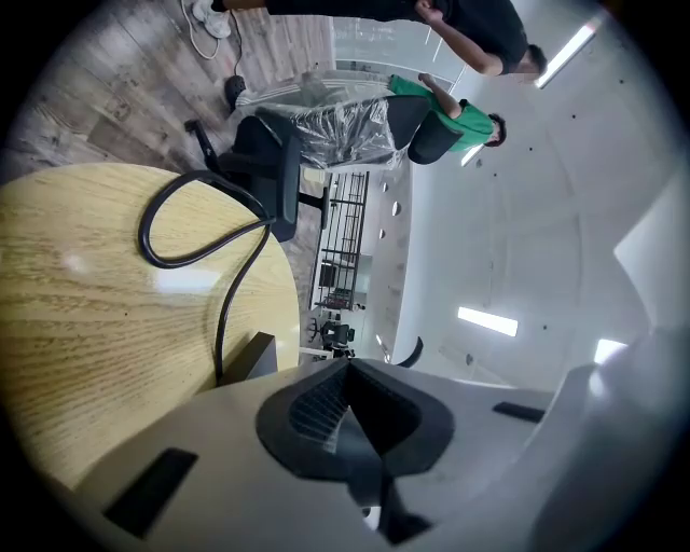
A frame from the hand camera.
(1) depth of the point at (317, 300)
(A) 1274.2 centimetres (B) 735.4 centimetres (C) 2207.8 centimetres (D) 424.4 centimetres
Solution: D
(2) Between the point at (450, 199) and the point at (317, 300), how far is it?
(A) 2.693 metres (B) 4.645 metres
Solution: B
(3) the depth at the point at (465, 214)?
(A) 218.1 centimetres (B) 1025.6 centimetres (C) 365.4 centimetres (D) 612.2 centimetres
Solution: C
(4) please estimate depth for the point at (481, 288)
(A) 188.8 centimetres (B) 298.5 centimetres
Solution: B
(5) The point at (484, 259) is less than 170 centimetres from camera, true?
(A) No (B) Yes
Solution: A
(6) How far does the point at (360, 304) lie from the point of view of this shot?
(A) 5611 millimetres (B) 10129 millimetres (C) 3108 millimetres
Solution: A
